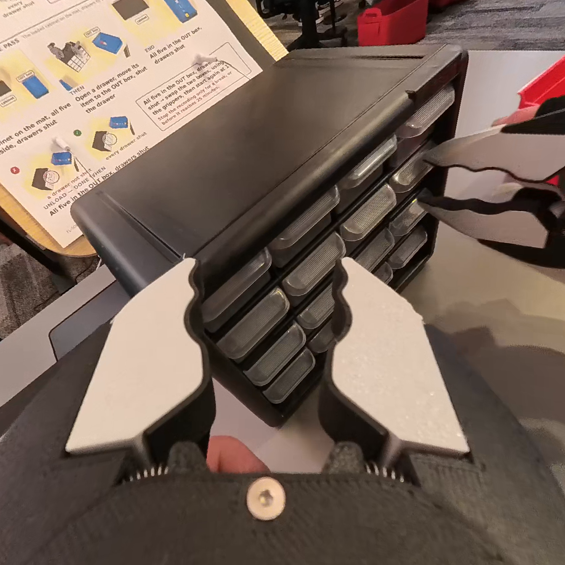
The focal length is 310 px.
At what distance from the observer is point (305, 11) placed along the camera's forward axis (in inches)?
84.16

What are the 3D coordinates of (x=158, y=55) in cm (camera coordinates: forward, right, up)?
(31.6, -13.0, 23.5)

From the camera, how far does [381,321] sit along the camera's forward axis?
0.302ft

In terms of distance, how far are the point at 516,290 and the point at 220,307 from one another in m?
0.314

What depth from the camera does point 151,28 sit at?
31.5 cm

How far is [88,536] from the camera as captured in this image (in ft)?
0.141

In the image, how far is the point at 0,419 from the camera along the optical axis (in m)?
0.386

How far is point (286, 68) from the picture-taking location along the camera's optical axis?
270 millimetres

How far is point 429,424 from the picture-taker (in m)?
0.065

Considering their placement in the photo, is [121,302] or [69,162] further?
[121,302]

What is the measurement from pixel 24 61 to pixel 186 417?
380mm

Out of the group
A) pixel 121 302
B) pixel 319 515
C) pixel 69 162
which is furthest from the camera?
pixel 121 302

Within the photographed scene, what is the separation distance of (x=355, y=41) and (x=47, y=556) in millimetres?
3511

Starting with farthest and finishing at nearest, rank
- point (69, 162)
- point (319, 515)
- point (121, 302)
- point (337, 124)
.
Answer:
point (121, 302), point (69, 162), point (337, 124), point (319, 515)

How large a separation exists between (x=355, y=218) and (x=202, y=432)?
7.51 inches

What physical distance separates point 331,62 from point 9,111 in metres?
0.286

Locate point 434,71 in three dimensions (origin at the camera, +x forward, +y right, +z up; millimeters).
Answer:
(197, 93, 130)

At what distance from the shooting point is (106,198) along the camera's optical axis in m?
0.209

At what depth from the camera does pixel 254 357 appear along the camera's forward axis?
0.734 feet

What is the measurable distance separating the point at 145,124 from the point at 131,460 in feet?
1.081

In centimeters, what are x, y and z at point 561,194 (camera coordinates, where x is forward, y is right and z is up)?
(21.3, 18.3, 5.8)

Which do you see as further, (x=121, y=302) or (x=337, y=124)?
(x=121, y=302)
